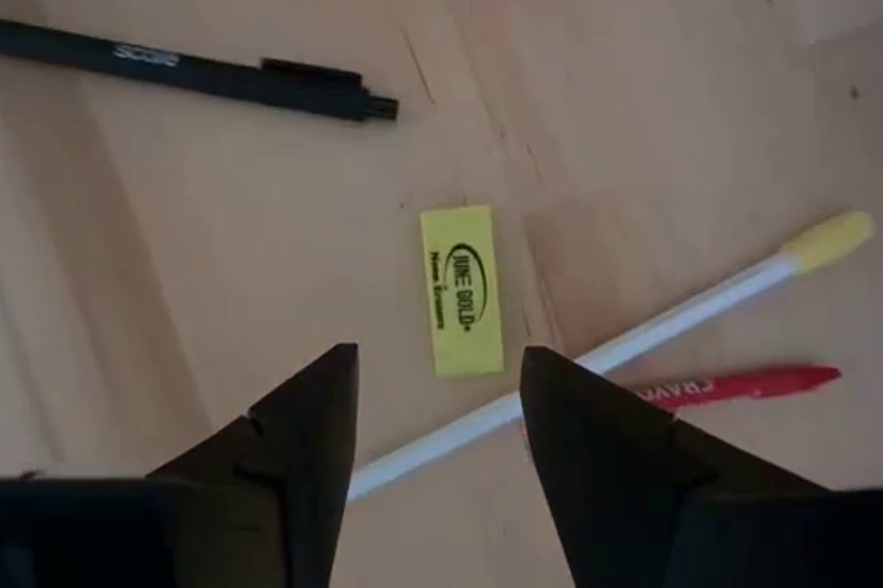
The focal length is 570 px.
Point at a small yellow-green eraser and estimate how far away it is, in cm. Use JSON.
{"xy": [459, 259], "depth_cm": 16.3}
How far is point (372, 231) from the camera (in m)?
0.17
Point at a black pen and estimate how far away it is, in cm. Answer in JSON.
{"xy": [288, 84], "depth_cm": 16.1}
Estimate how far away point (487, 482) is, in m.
0.17
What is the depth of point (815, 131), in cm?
16.3
